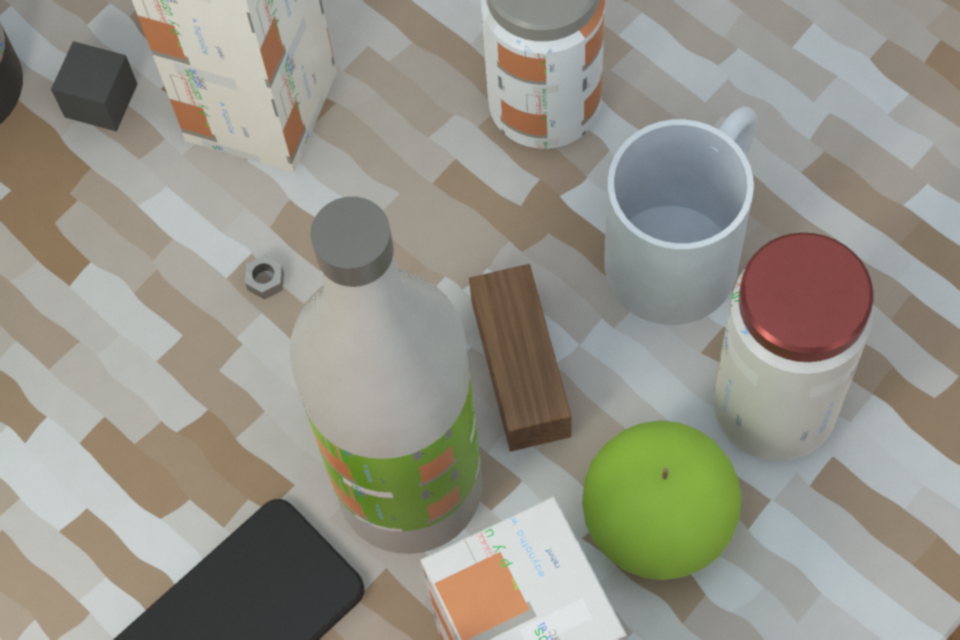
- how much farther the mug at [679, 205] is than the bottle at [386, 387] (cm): 25.3
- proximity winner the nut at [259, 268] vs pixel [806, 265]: pixel [806, 265]
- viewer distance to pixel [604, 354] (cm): 102.7
